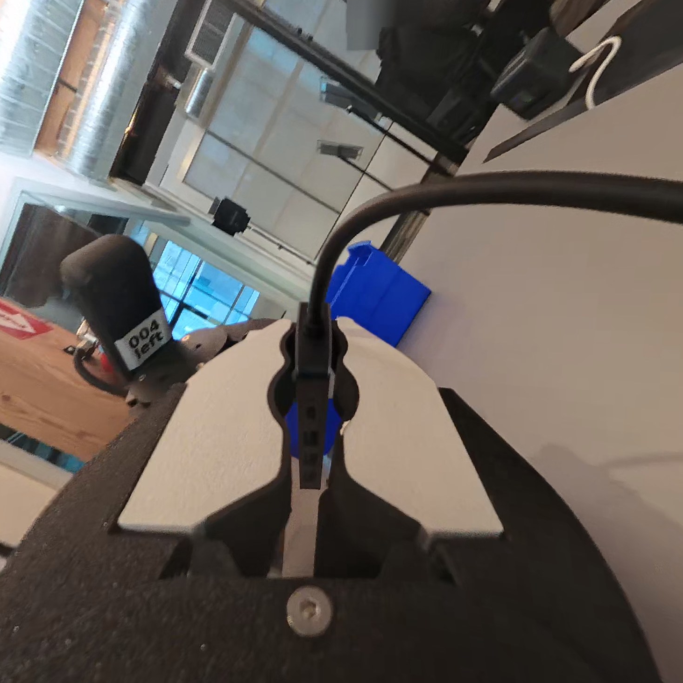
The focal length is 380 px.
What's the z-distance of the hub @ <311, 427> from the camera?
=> That's 0.123 m.
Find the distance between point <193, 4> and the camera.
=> It's 3.671 m away.
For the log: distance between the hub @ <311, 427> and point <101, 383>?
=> Just about 0.782 m.
